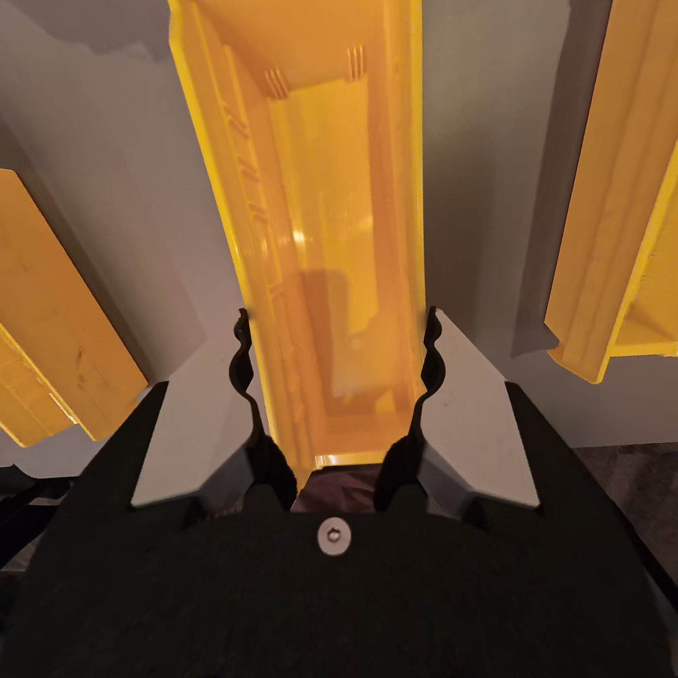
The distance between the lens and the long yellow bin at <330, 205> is 212 millimeters.
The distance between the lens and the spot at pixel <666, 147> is 154 millimeters.
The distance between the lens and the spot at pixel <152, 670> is 37 millimeters.
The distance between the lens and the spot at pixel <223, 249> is 300 millimeters.
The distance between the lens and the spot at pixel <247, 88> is 165 millimeters.
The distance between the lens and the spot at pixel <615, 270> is 194 millimeters.
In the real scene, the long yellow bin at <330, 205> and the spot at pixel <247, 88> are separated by 81 millimeters, point to point.
